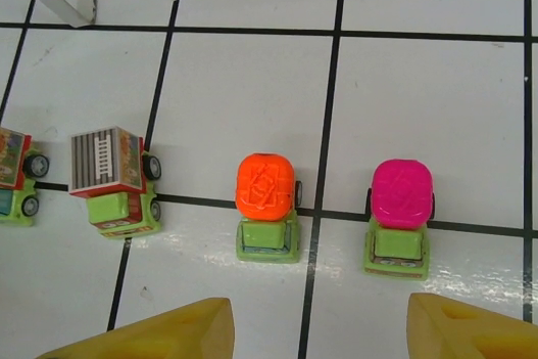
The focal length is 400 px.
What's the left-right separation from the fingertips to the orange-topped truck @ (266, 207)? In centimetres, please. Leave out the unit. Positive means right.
-2.1

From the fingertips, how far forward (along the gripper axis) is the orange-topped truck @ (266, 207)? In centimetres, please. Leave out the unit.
7.9

